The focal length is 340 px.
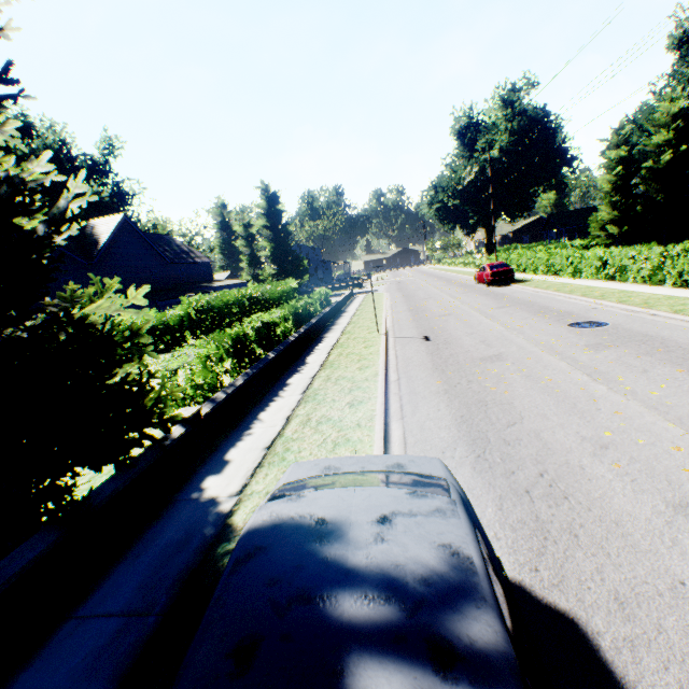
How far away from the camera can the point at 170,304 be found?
125 ft

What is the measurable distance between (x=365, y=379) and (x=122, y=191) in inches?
2121

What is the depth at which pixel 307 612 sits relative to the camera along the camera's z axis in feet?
4.90

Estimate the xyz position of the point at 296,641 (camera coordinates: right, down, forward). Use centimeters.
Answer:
(-19, 119, 138)

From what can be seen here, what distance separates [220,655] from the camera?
138 cm

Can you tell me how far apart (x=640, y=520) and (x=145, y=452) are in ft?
21.1

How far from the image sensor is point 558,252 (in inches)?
941

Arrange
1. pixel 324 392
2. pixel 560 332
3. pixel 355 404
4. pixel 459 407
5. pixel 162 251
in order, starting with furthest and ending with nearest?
1. pixel 162 251
2. pixel 560 332
3. pixel 324 392
4. pixel 355 404
5. pixel 459 407

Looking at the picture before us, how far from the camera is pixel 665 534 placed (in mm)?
3451

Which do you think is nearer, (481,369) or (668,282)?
(481,369)

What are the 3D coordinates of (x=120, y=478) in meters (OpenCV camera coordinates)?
(-3.07, 1.83, 4.71)

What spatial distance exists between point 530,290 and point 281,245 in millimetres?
35127

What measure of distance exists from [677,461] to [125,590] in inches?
268

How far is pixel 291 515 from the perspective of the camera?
213cm

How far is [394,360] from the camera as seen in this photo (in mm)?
11070

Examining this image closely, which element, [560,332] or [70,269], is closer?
[560,332]

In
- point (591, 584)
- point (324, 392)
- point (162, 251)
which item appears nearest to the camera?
point (591, 584)

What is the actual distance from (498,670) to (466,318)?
15.5 metres

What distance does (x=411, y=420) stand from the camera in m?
6.79

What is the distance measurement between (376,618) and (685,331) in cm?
1206

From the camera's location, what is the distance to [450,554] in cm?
174

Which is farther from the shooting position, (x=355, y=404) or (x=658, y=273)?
(x=658, y=273)

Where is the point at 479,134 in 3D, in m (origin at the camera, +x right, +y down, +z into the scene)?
(19.57, -30.49, 49.91)
